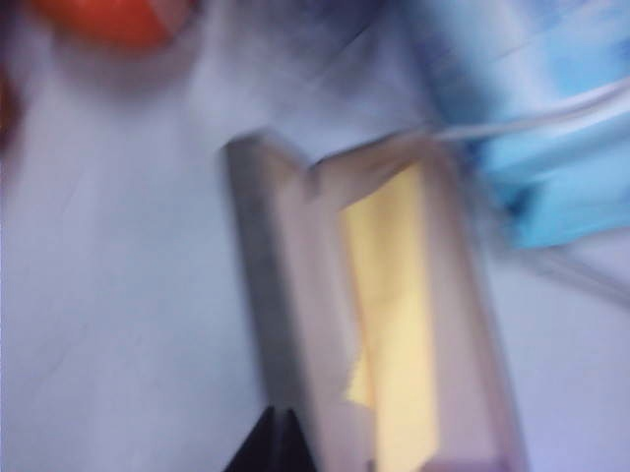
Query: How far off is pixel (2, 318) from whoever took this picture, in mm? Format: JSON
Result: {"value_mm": 217}
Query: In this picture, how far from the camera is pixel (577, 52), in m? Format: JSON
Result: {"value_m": 0.201}
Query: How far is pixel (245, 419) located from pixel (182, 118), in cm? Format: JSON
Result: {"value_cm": 15.6}
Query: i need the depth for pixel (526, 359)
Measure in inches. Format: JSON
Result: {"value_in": 8.9}
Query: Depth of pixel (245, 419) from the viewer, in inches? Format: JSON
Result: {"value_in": 8.5}
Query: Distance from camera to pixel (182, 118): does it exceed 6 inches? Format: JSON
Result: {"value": true}
